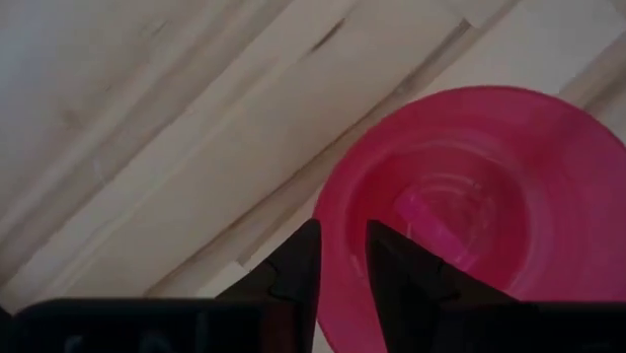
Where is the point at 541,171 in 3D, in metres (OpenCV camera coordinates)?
(0.101, -0.002, 0.142)

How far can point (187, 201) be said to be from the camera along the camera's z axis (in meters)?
0.16

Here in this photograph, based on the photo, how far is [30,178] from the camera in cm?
15.9

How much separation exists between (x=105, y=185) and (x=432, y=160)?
154mm

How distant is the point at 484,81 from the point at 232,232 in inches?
5.45

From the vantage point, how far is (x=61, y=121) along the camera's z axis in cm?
15.6

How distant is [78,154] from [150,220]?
0.151ft

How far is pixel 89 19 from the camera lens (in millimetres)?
152

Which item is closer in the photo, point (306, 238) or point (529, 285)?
point (306, 238)

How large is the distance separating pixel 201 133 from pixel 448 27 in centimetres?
12.4

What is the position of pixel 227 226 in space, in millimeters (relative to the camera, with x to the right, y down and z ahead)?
(-41, 24, 159)

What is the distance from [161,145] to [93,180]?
0.123 ft

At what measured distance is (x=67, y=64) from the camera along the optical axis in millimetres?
154

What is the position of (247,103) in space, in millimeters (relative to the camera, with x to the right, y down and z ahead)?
(-30, -34, 154)

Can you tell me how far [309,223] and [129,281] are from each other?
4.54 inches

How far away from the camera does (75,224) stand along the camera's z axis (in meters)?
0.16

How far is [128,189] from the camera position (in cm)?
15.8

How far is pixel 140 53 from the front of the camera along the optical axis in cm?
15.3

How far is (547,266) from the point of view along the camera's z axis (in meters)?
0.15

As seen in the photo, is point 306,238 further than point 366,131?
No
